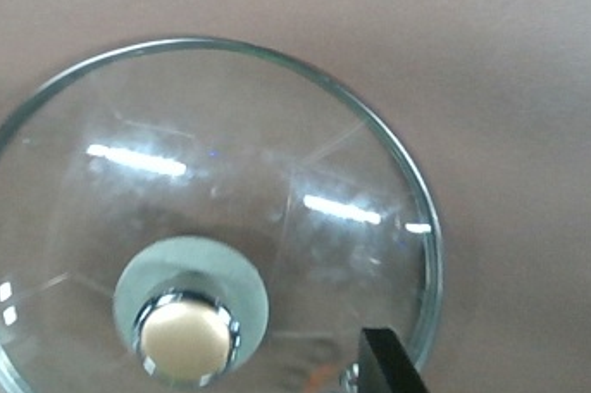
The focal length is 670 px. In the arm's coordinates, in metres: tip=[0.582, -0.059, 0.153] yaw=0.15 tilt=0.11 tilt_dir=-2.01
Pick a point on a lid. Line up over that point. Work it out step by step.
Lid: pixel (200, 155)
Going straight down, the gripper lands at: (204, 179)
Error right in the picture ≈ -0.001 m
Error up in the picture ≈ 0.011 m
Picture right, in the arm's axes = (cos(yaw), sin(yaw)) = (cos(0.15), sin(0.15)) = (0.989, 0.149)
Picture up, in the arm's axes = (-sin(yaw), cos(yaw)) = (-0.149, 0.989)
Move = error right × picture right + error up × picture up = -0.001 × (0.989, 0.149) + 0.011 × (-0.149, 0.989) = (-0.003, 0.011) m
Target = tip + move = (0.582, -0.059) + (-0.003, 0.011) = (0.579, -0.048) m
Distance to move = √((-0.003)² + 0.011²) = 0.011 m
Lined up already (within 0.02 m)? 0.011 < 0.02, so yes
